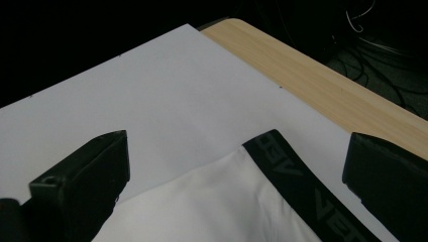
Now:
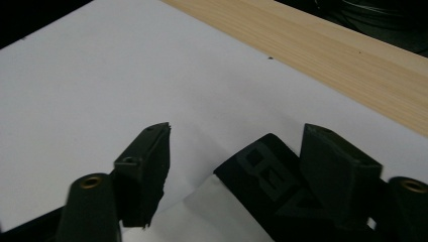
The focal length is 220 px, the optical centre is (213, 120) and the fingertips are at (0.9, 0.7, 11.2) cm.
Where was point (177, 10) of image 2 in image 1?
[221, 47]
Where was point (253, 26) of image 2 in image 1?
[272, 63]
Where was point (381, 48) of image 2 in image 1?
[357, 89]
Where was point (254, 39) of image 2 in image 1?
[271, 73]
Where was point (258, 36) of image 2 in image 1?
[274, 71]
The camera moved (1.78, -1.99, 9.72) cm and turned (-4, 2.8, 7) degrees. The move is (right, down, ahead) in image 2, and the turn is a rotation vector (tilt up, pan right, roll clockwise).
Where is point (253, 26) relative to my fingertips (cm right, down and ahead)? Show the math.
Same point in image 1: (272, 63)
Lens distortion: small
Corrected for the turn = (272, 63) rotated by (4, -2.8, -7) degrees = (253, 41)
Disparity in y = 41 − 26 = 15 px
Pixels from centre = 41 − 120 = -79 px
Depth = (focal length × move down − pixels from centre × move ahead) ÷ disparity = (220 × (-1.99) − (-79) × 9.72) ÷ 15 = (-437.8 − (-767.88)) ÷ 15 = 330.08 ÷ 15 = 22.0 cm
Right of the camera = (x − centre x) × depth ÷ focal length = (253 − 213) × 22.0 ÷ 220 = 4.0 cm
Down from the camera = (y − centre y) × depth ÷ focal length = (26 − 120) × 22.0 ÷ 220 = -9.4 cm
Offset = (right, down, depth) − fingertips = (4.0, -9.4, 22.0) − (0.9, 0.7, 11.2) = (3.1, -10.1, 10.8) cm
Between the fingers? no
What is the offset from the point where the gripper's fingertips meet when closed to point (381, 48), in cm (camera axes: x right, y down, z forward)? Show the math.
Same point in image 1: (357, 89)
Lens distortion: small
Corrected for the turn = (357, 89) rotated by (4, -2.8, -7) degrees = (338, 58)
Disparity in x = 338 − 381 = -43 px
Pixels from centre = 338 − 213 = 125 px
Depth = (focal length × move right − pixels from centre × move ahead) ÷ disparity = (220 × 1.78 − 125 × 9.72) ÷ (-43) = (391.6 − 1215) ÷ (-43) = -823.4 ÷ (-43) = 19.1 cm
Right of the camera = (x − centre x) × depth ÷ focal length = (381 − 213) × 19.1 ÷ 220 = 14.6 cm
Down from the camera = (y − centre y) × depth ÷ focal length = (48 − 120) × 19.1 ÷ 220 = -6.3 cm
Offset = (right, down, depth) − fingertips = (14.6, -6.3, 19.1) − (0.9, 0.7, 11.2) = (13.7, -7.0, 7.9) cm
Between the fingers? no
